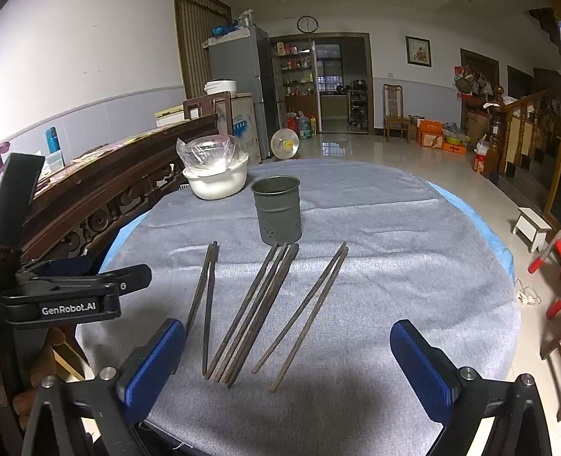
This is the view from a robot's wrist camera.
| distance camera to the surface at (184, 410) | 19.2 centimetres. |
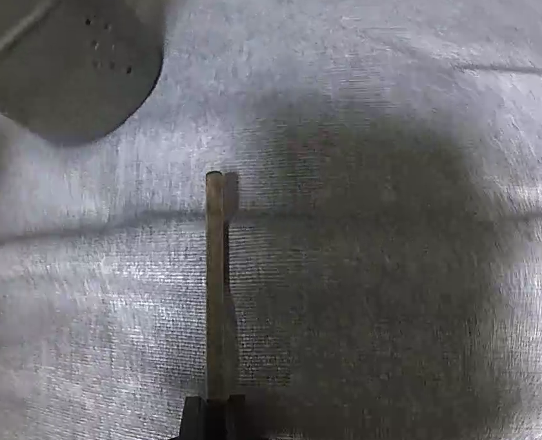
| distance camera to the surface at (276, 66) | 16.5 centimetres. |
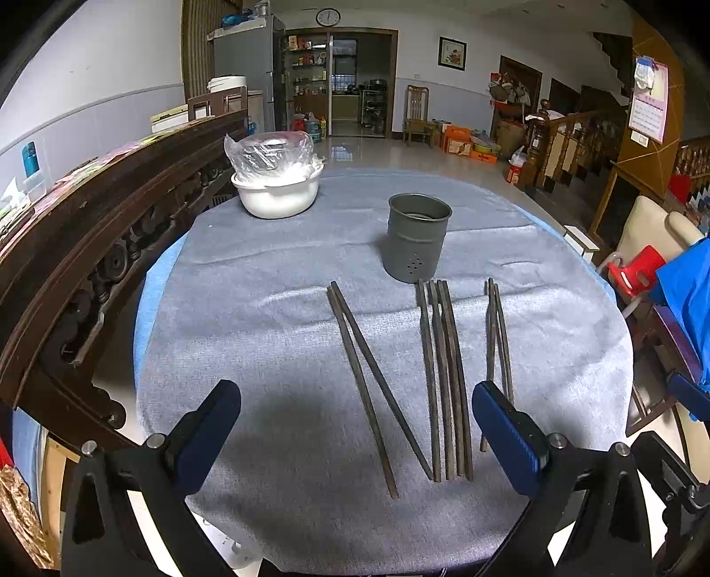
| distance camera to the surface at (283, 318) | 31.1 centimetres. |
